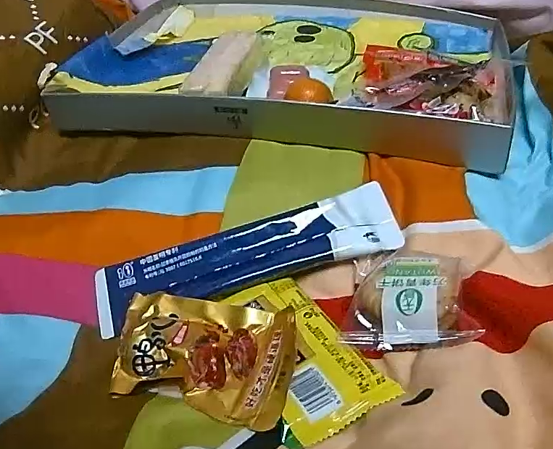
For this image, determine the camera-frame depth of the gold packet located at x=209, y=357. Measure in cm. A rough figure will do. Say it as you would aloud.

Twenty-four centimetres.

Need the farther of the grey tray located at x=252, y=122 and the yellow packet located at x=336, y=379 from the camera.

The grey tray.

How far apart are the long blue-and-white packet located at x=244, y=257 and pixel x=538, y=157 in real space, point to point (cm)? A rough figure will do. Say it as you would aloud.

Twenty-two centimetres.

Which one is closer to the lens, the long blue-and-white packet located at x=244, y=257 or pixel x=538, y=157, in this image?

The long blue-and-white packet located at x=244, y=257.

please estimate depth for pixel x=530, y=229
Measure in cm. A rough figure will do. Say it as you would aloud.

Twenty-nine centimetres.

